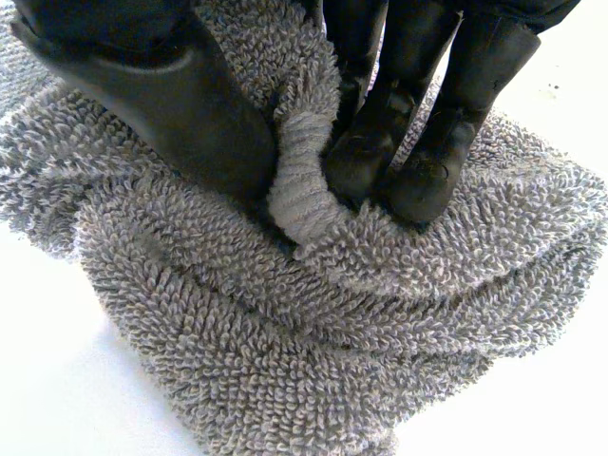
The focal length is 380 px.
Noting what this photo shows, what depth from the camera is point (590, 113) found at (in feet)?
1.768

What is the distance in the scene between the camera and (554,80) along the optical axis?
21.76 inches

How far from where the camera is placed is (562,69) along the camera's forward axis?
1.782 feet

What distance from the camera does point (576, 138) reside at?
557 millimetres

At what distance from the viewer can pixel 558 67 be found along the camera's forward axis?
54.6 centimetres

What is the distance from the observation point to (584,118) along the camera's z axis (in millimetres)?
544

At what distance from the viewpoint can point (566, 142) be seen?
56.6 cm

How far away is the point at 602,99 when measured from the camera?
1.727ft

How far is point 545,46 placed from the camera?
548mm
